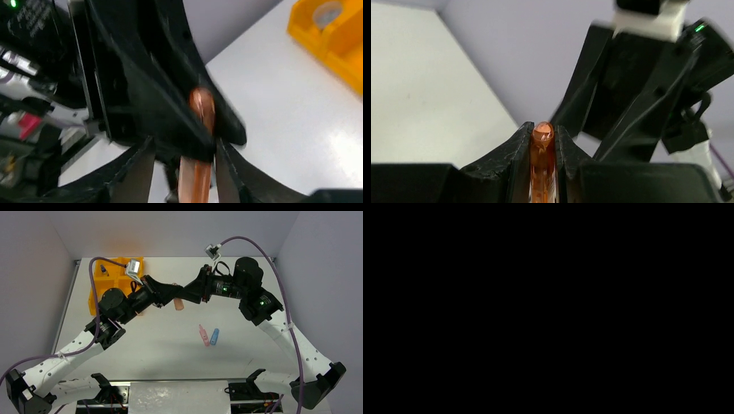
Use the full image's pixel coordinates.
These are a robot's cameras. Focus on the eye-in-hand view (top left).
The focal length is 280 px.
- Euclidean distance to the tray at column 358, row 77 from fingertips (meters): 0.431
